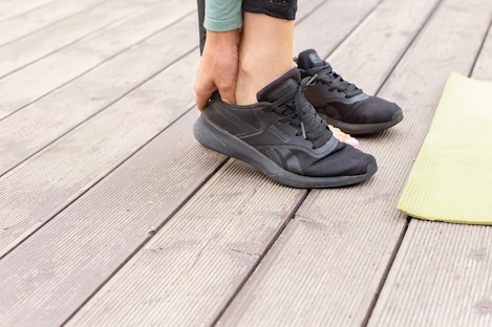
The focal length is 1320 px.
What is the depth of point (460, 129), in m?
1.928
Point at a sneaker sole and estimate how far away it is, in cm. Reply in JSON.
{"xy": [264, 164], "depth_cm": 179.8}
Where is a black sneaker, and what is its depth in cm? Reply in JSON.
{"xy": [282, 137], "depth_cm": 179.7}
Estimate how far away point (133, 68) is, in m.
2.338
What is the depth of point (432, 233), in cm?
162.1
